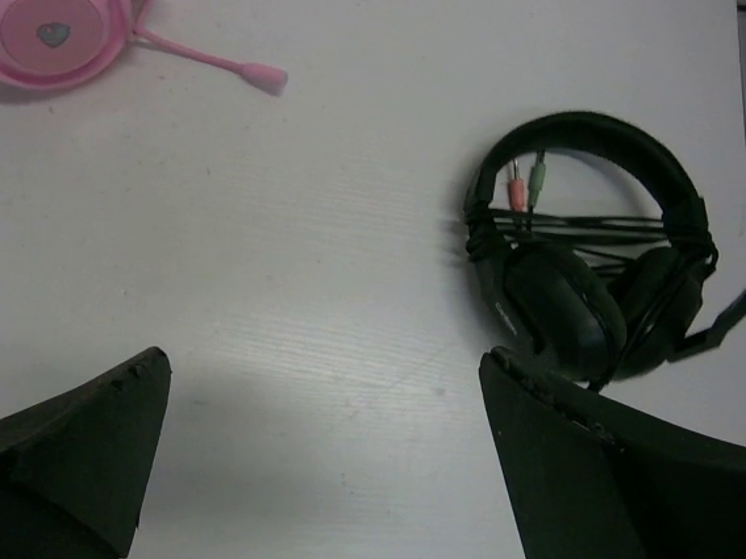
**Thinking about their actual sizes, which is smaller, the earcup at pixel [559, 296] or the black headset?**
the earcup

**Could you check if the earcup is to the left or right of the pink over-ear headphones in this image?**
right

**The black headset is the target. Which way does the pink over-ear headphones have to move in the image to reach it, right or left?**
right

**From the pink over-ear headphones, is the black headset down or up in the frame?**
down

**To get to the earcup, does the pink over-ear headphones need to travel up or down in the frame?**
down

